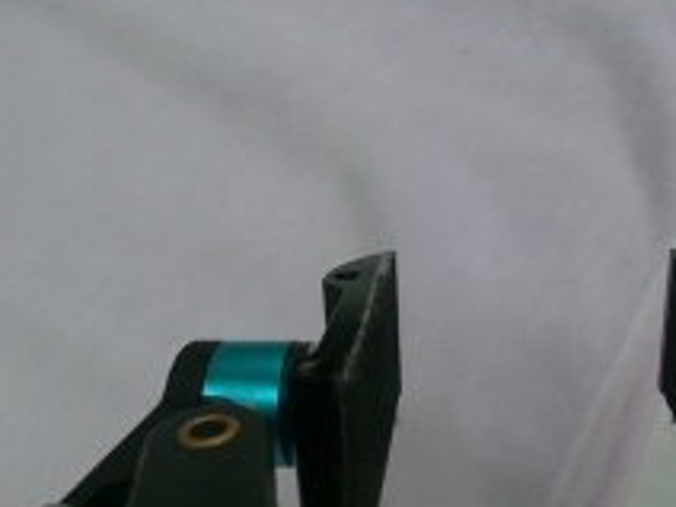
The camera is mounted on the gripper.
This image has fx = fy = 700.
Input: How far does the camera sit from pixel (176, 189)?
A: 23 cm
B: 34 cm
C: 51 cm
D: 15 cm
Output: A
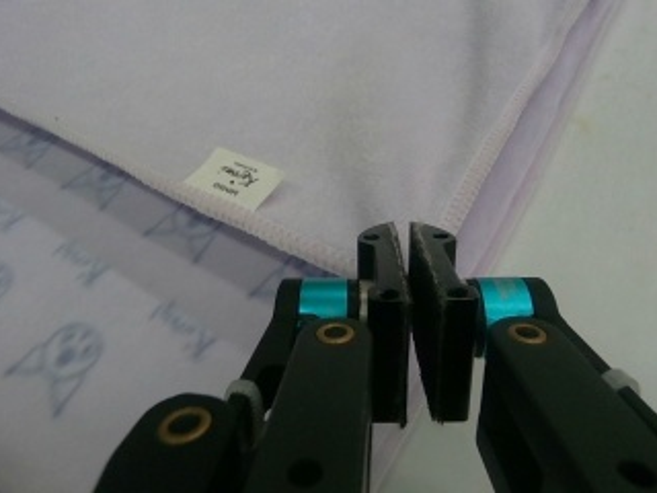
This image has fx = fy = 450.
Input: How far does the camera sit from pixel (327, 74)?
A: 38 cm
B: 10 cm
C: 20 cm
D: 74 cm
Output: C
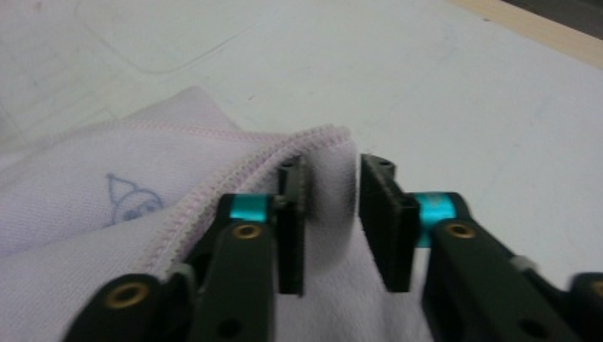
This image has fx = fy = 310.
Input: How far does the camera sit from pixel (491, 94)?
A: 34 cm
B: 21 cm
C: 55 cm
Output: B
